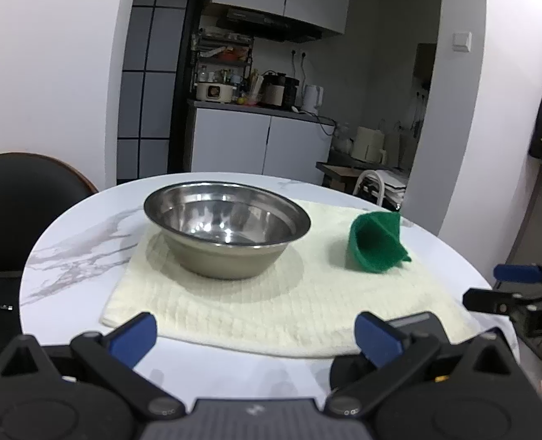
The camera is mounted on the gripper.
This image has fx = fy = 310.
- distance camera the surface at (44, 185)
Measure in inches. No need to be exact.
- 19 inches
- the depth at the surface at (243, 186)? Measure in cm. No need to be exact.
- 33 centimetres
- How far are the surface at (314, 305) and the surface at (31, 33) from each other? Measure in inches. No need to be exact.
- 28 inches
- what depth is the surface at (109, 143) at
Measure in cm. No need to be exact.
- 67 centimetres
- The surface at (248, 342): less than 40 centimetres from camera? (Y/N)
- Y
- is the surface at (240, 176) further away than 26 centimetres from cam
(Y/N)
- Y
